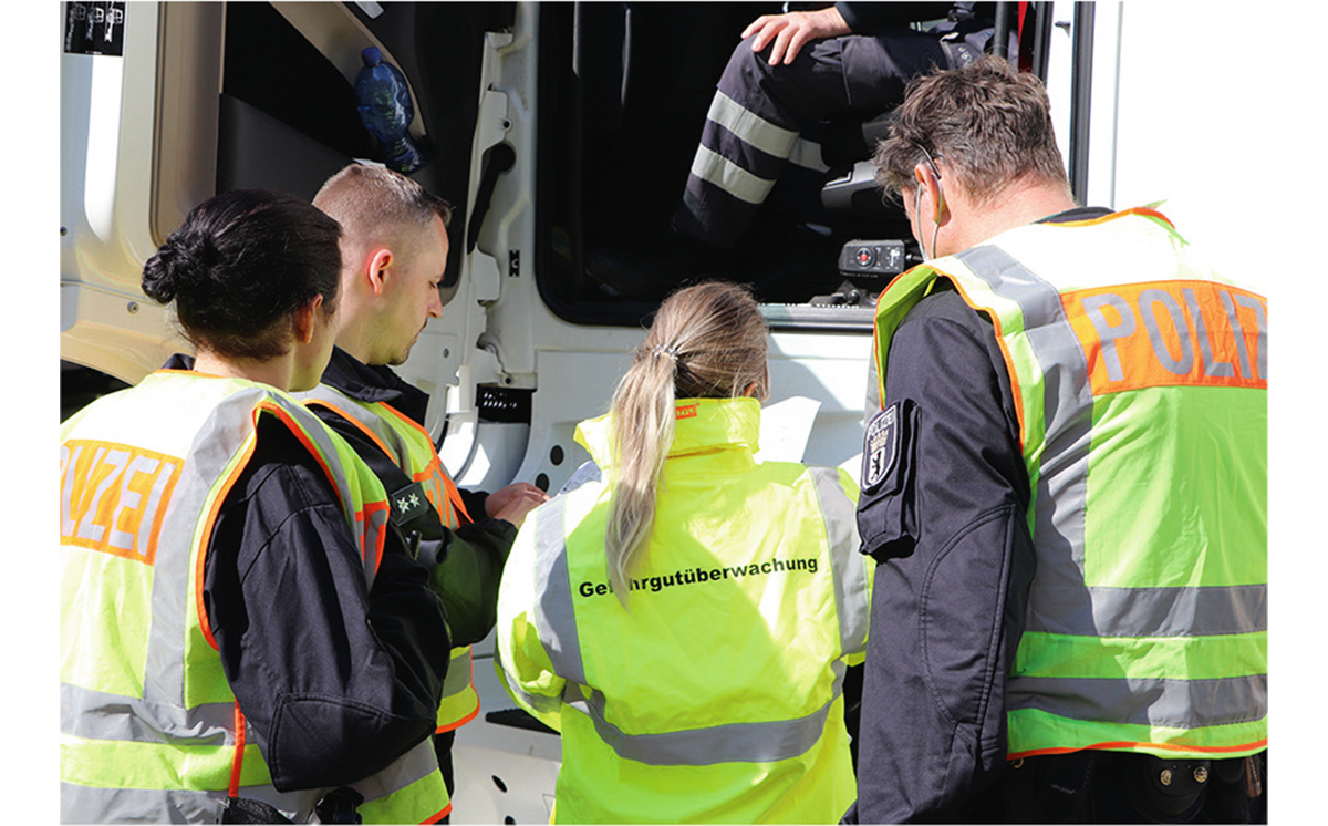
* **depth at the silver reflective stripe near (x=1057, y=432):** 6 feet
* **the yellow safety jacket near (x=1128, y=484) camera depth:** 6 feet
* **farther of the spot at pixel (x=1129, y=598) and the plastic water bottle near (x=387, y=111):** the plastic water bottle near (x=387, y=111)
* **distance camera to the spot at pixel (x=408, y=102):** 11 feet
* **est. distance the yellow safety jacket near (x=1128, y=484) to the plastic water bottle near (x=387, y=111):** 6 feet
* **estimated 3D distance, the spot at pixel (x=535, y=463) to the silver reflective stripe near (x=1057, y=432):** 6 feet
